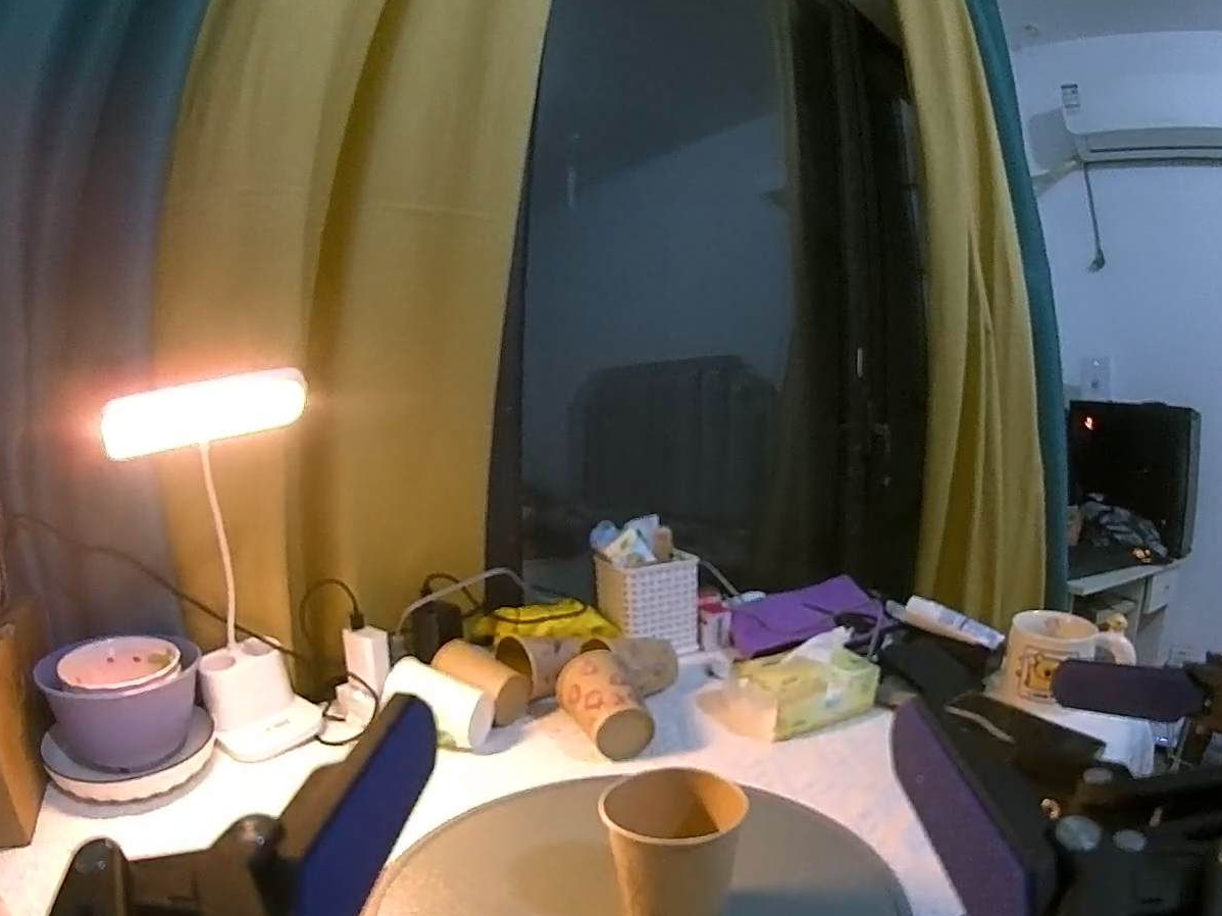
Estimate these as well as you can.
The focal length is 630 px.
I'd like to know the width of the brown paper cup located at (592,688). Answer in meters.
0.055 m
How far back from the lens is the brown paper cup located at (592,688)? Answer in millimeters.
511 mm
